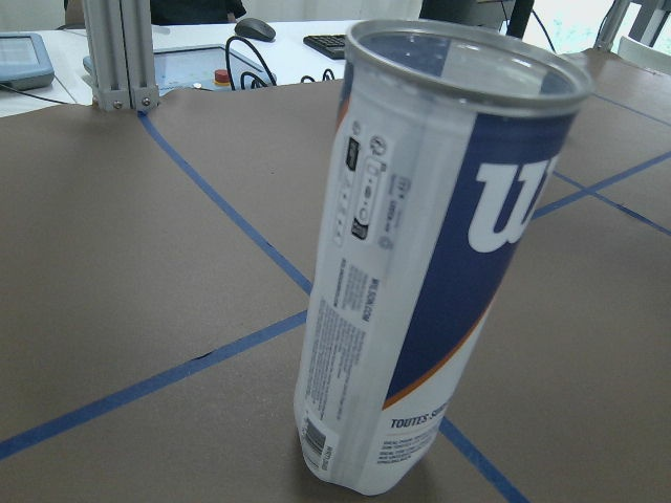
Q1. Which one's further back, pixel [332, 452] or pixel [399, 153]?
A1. pixel [332, 452]

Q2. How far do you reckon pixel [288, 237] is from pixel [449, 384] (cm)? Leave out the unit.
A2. 24.5

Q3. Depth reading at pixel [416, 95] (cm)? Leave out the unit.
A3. 12.7

